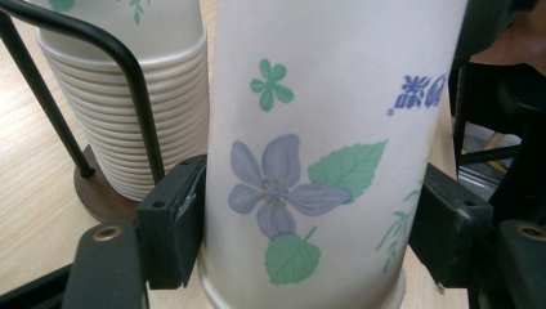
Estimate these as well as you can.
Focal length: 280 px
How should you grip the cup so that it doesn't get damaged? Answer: Squeeze it only lightly, because a thin cup can easily crush or dent.
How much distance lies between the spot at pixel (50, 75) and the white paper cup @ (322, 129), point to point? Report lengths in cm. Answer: 31.5 centimetres
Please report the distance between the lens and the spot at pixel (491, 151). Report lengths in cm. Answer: 118.1 centimetres
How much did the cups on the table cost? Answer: I can't tell what they cost from a photo.
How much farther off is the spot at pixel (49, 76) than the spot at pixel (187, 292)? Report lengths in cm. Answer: 10.2 centimetres
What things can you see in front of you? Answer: I can see a white cup with a floral print between dark gripper fingers, a stack of white cups in a dark wire holder with a brown base, a light wooden tabletop, and part of a person's hand.
